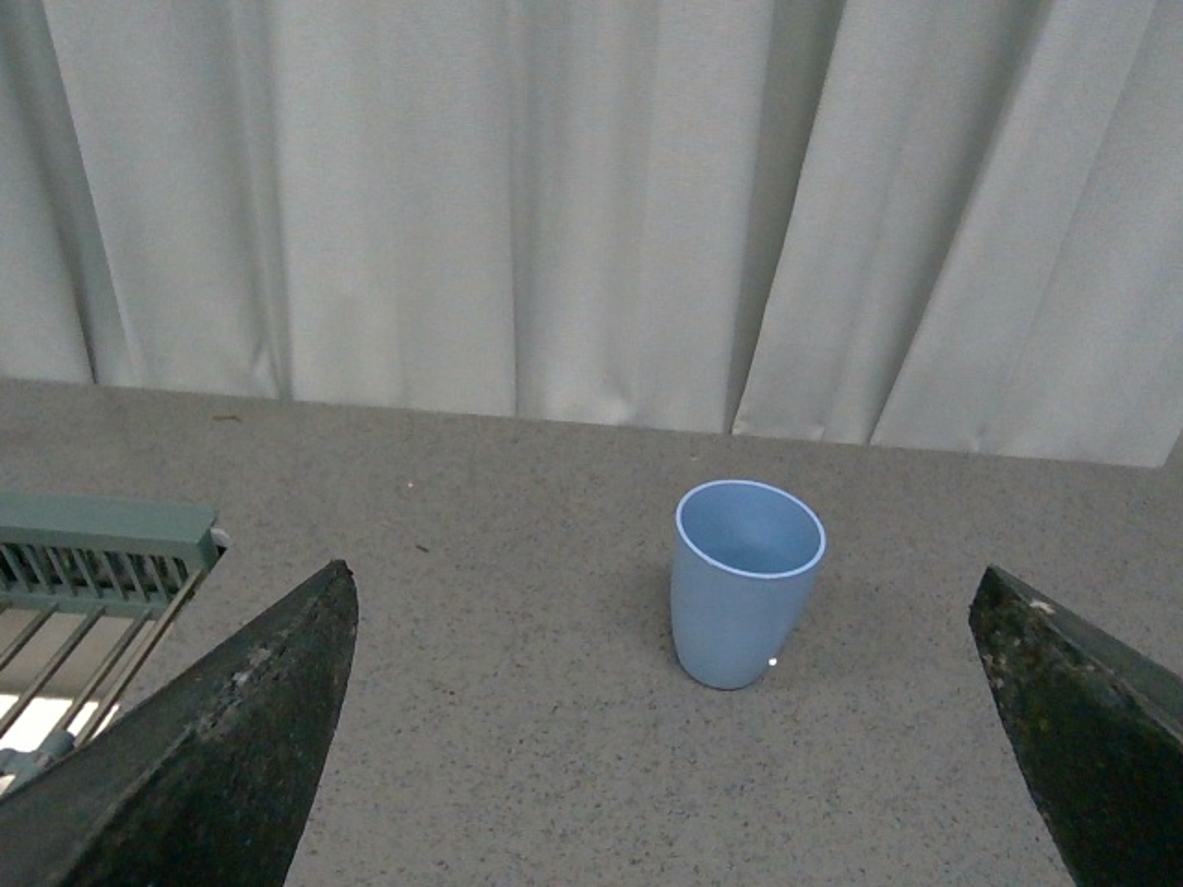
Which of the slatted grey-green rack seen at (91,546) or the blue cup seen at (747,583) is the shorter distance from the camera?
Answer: the blue cup
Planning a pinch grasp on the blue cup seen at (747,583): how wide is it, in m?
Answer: about 0.071 m
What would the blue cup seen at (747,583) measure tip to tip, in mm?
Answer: about 117 mm
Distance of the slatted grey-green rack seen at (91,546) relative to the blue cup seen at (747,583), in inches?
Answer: about 16.6 in
